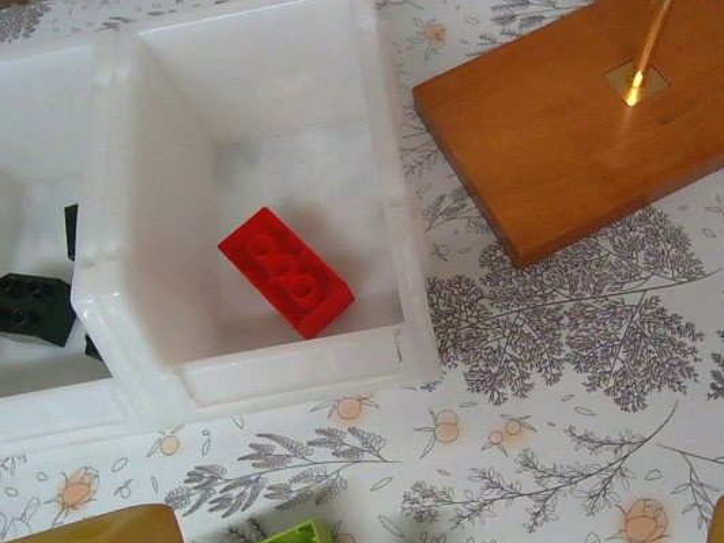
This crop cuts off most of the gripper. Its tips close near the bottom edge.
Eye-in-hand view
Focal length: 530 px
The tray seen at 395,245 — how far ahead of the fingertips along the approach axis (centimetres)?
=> 12.0 centimetres more.
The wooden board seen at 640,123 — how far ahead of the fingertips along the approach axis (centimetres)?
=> 21.9 centimetres more.
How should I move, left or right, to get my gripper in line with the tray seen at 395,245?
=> The tray seen at 395,245? left.
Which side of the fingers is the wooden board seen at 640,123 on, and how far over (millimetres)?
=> It comes to 103 millimetres to the right.
